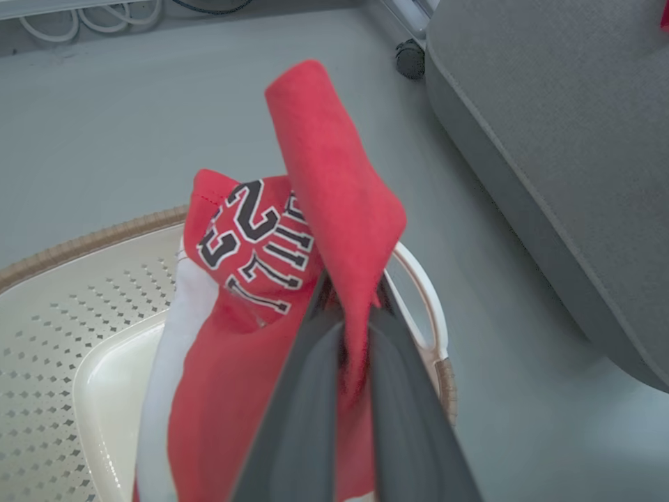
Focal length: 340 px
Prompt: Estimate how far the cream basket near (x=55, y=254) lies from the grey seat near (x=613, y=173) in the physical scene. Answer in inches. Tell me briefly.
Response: Approximately 17.6 in.

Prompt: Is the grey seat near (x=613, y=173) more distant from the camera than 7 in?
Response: yes

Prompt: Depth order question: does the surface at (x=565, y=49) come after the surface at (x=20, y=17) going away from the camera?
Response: no

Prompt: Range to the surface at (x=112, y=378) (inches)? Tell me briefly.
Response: Depth: 12.8 in.

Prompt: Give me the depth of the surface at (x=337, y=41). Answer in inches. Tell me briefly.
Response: Somewhere near 23.2 in.

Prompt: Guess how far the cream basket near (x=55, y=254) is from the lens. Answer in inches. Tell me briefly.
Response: I'd say 8.8 in.

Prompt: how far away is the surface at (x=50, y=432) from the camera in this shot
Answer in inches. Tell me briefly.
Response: 10.6 in from the camera.

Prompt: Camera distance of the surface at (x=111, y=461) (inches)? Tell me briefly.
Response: I'd say 11.9 in.

